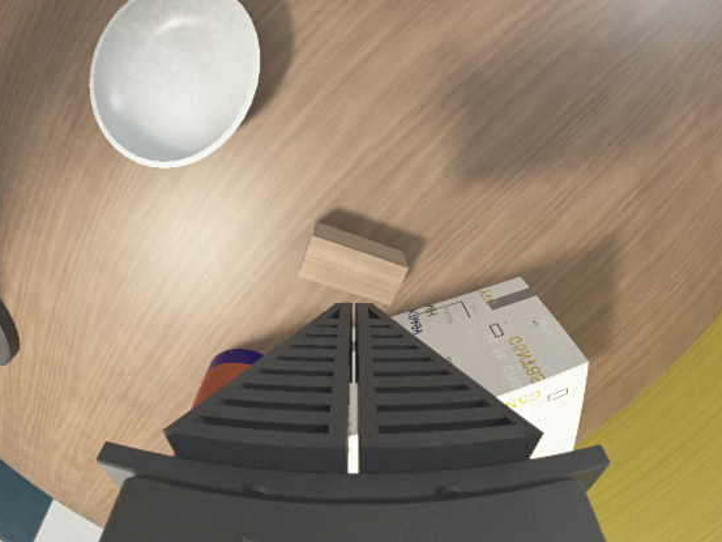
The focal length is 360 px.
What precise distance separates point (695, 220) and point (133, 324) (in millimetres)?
439

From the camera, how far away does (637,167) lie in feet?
0.599

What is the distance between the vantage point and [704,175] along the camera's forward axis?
0.601 feet

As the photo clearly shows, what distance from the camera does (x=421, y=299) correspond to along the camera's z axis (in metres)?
0.220

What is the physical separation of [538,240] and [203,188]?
0.200 m

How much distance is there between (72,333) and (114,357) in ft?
0.142

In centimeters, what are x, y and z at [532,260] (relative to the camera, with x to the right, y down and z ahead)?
(10.8, -0.7, 21.0)

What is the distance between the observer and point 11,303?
211 mm

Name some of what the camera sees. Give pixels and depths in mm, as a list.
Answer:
- bowl (174,72): 149 mm
- block (353,264): 183 mm

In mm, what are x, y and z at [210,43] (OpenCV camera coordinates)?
(-75, -113, 145)

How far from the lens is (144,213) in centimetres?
18.7

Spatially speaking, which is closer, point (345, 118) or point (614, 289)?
point (345, 118)

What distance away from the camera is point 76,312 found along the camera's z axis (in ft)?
0.710

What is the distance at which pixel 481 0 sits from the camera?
0.142m

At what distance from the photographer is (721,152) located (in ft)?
0.569

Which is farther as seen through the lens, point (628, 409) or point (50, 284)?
point (628, 409)

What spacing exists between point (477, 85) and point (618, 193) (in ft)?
0.395
